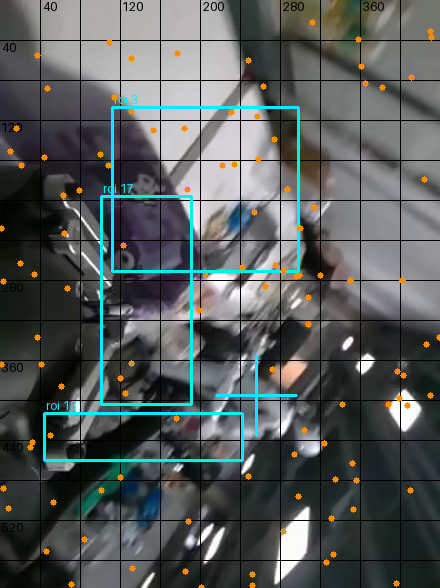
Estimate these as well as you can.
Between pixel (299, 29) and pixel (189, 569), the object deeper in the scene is pixel (189, 569).
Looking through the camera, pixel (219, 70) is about 0.56 meters away.
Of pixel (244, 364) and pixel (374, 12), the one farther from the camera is pixel (244, 364).
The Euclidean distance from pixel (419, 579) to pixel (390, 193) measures 3.75 meters.
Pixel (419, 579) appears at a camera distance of 3.91 meters.
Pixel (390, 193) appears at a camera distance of 2.75 meters.
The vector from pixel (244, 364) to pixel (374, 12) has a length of 1.87 meters.
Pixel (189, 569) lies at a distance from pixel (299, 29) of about 8.11 meters.
